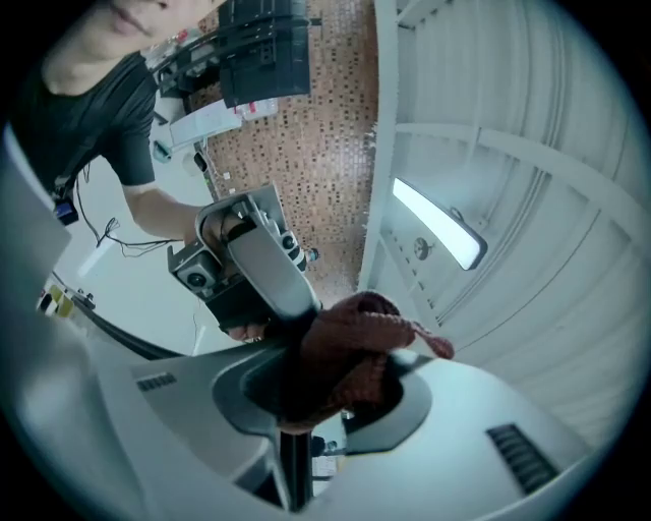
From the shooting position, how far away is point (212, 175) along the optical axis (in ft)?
5.70

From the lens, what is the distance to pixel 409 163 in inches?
62.51

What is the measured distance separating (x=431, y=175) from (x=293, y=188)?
1666 millimetres

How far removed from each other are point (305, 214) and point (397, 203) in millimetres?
1390

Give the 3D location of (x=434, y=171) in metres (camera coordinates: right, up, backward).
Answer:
(1.110, 0.854, -1.200)

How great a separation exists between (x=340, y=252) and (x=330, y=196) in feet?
3.51

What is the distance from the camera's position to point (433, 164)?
1.19m

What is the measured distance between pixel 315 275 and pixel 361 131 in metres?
2.59

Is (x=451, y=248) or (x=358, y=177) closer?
(x=451, y=248)

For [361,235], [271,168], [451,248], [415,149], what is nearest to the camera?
[451,248]

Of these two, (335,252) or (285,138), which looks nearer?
(285,138)

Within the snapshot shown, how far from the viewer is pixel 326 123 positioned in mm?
1429

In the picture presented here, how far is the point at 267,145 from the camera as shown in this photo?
5.158 feet

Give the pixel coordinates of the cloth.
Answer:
[352, 346]

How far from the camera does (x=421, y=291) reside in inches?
63.83

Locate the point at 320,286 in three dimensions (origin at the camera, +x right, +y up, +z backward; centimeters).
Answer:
(-2.6, -64.4, -346.5)

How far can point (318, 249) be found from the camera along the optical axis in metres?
2.73

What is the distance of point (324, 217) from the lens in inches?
90.18
